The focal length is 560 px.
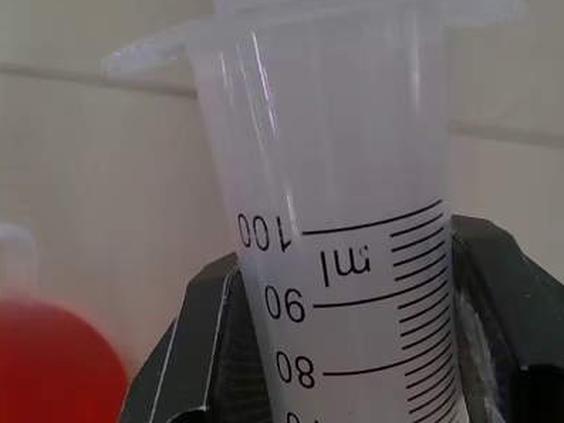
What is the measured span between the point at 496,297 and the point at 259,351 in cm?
3.3

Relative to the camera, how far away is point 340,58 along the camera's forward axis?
0.226 feet

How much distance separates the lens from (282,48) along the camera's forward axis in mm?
69

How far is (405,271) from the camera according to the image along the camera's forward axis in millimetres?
73

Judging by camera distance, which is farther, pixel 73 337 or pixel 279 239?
pixel 73 337

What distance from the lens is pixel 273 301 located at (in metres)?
0.08

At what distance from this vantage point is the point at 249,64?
71mm

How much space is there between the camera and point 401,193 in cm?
7.2

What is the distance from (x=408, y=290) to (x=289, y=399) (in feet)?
0.08

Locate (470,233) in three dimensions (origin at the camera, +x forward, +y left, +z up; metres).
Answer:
(0.078, -0.026, -0.003)

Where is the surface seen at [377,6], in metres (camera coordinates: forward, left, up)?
(0.069, -0.012, 0.025)

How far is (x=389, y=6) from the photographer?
6.9 cm

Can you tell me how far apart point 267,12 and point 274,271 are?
0.03 meters

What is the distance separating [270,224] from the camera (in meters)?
0.07

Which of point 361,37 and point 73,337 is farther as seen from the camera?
point 73,337

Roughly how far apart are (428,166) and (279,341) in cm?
3.1

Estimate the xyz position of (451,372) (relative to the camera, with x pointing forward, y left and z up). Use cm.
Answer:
(8.2, -2.5, -2.4)

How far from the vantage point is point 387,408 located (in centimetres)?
7.7

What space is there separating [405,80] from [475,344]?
0.04 metres
